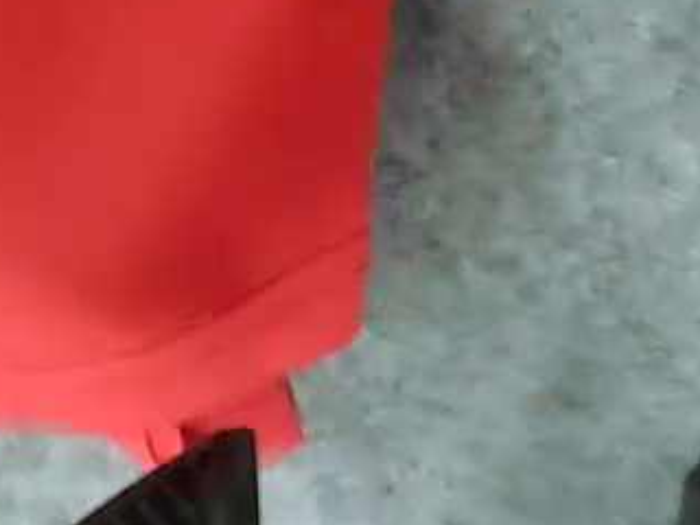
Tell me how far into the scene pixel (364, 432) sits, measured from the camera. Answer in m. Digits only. 0.179
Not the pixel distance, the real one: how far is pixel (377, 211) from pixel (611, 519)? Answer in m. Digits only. 0.071
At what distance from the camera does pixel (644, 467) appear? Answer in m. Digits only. 0.178
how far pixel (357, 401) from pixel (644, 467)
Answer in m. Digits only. 0.052
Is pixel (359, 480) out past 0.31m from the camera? no
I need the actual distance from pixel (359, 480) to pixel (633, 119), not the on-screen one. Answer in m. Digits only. 0.079
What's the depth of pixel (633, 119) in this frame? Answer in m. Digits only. 0.163
